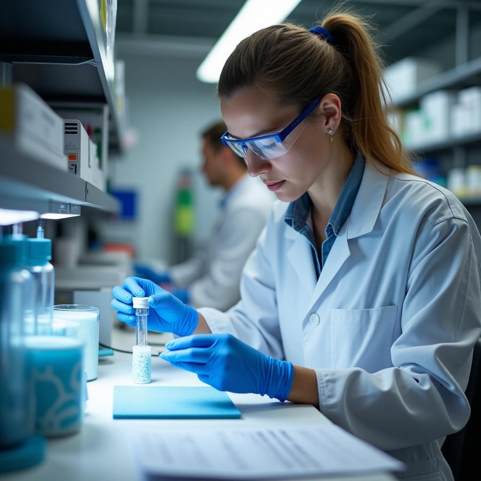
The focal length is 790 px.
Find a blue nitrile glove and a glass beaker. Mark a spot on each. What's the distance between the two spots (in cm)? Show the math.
Blue nitrile glove: pixel (231, 364), depth ≈ 105.8 cm
Glass beaker: pixel (83, 331), depth ≈ 115.5 cm
Offset in the image plane ≈ 22.1 cm
Depth offset = 115.5 - 105.8 = 9.7 cm
Distance = √(offset in the image plane² + depth offset²) = √(22.1² + 9.7²) = 24.1 cm
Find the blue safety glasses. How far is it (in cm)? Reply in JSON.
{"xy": [269, 140], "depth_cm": 119.8}
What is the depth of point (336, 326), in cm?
122.7
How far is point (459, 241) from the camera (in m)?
1.15
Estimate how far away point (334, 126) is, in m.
1.26
